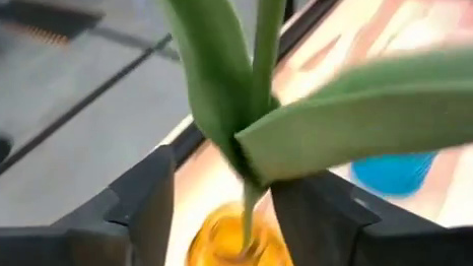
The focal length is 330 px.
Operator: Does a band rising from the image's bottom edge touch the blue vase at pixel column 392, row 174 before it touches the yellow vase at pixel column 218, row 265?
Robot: no
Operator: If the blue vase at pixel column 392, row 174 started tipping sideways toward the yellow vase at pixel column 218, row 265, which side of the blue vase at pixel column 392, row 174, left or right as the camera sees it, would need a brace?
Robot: left
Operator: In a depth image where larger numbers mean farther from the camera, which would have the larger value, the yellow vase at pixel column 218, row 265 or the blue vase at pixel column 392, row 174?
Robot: the blue vase
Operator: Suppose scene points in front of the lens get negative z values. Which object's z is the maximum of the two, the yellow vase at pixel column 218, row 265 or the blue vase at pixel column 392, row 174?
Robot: the yellow vase
